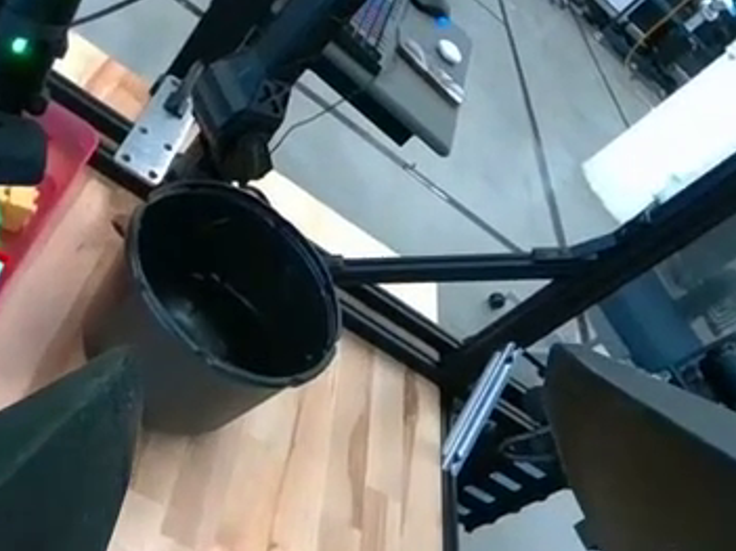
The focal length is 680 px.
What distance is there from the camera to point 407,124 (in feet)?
3.48

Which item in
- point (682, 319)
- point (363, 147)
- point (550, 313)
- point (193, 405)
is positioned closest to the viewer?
point (193, 405)

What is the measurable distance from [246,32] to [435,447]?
70.0 cm

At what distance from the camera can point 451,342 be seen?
2.716ft

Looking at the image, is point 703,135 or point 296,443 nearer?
point 296,443

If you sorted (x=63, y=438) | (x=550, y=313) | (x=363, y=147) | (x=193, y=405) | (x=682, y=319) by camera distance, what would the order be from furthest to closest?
1. (x=363, y=147)
2. (x=682, y=319)
3. (x=550, y=313)
4. (x=193, y=405)
5. (x=63, y=438)

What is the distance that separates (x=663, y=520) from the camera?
85 millimetres

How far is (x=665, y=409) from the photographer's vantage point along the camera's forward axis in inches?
3.38

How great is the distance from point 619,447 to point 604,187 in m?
4.49

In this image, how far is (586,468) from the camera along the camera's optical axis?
100 mm

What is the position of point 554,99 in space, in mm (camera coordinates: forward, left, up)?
(5203, -1371, 1316)

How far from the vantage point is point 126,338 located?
44.9 cm

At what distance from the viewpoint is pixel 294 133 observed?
8.593 ft

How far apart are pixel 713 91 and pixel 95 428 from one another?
14.403ft

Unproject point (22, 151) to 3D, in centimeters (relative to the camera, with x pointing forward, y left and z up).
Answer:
(39.2, 21.2, 7.6)

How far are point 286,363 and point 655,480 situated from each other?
0.47m

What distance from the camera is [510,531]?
224.3 cm

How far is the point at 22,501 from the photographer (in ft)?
0.21

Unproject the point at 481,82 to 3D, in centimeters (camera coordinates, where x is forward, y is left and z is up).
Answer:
(445.7, -71.7, 124.8)

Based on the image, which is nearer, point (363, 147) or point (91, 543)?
point (91, 543)

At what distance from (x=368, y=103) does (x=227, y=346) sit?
22.50 inches

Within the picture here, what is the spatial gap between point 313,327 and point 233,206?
0.12 m

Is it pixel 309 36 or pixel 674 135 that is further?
pixel 674 135
